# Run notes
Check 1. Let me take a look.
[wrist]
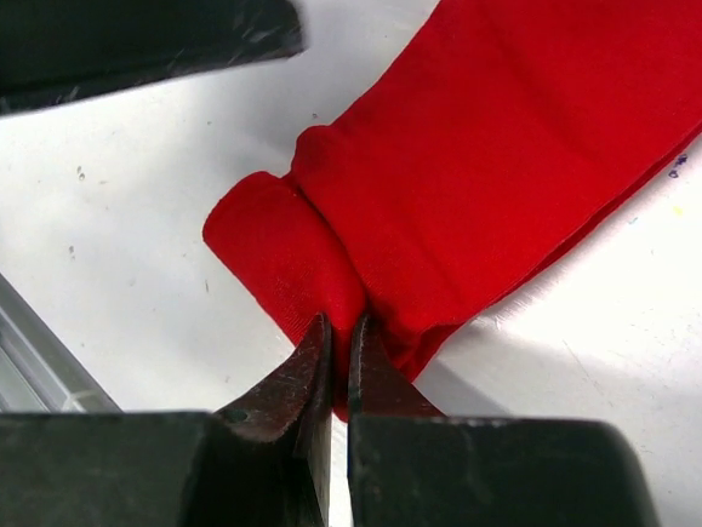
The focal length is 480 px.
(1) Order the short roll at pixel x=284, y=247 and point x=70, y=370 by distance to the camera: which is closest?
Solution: Pretty sure it's the short roll at pixel x=284, y=247.
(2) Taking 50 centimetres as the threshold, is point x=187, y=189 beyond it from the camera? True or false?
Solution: False
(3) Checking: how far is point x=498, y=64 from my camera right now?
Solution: Around 13.2 centimetres.
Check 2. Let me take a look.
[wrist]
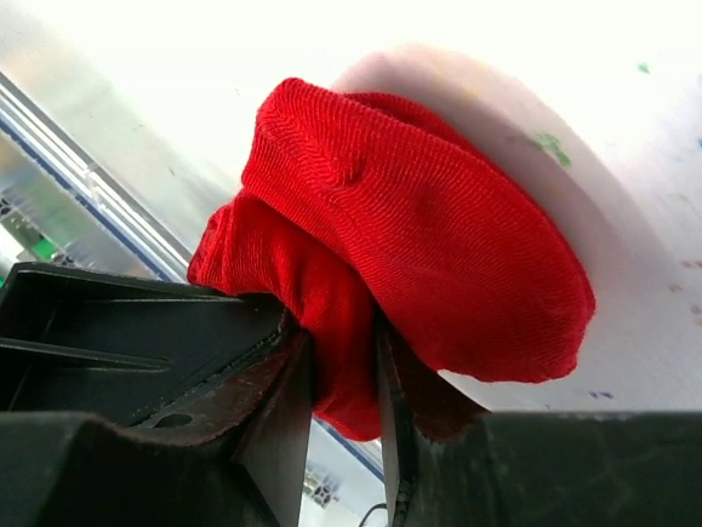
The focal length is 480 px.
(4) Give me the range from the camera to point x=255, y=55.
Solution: Roughly 10.5 centimetres from the viewpoint.
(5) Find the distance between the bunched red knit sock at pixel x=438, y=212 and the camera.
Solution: It's 8.9 centimetres away.
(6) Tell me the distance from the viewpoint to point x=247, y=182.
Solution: That's 11.6 centimetres.
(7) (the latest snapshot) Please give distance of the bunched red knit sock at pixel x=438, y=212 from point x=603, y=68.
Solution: Somewhere around 3.7 centimetres.
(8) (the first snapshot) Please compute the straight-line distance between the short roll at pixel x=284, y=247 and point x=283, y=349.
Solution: About 4.4 centimetres, straight-line.
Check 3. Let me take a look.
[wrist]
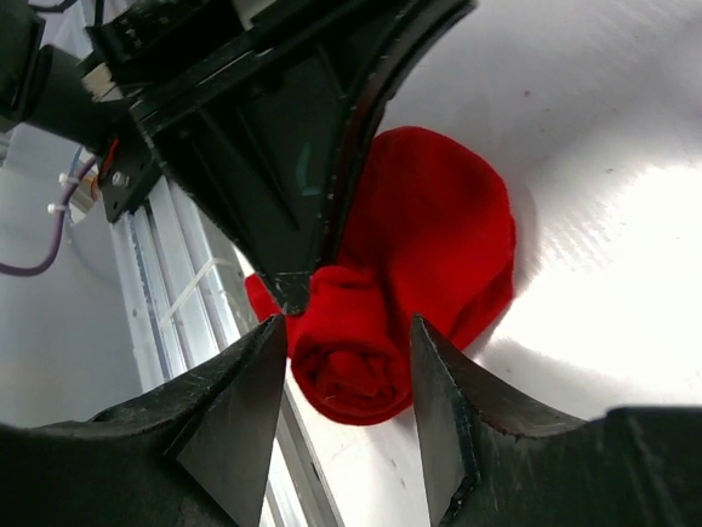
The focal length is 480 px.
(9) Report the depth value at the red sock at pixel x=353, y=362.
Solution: Roughly 15.0 centimetres.
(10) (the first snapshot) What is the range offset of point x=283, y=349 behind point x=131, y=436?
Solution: Estimated 14.2 centimetres.
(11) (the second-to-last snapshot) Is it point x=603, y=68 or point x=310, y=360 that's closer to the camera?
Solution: Point x=603, y=68 is nearer the lens.
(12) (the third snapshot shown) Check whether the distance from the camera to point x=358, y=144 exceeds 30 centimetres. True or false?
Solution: False
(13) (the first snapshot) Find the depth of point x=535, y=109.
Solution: Approximately 12.6 centimetres.
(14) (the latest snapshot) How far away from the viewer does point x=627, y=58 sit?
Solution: Somewhere near 15.2 centimetres.
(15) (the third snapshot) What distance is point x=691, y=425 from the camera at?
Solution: It's about 3.3 centimetres away.
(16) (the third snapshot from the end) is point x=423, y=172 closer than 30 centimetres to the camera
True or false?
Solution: True
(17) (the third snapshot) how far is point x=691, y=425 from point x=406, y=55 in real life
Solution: ~13.1 centimetres
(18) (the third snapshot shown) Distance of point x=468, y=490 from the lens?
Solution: 6.6 centimetres from the camera.
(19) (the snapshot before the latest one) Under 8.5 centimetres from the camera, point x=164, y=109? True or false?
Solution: False
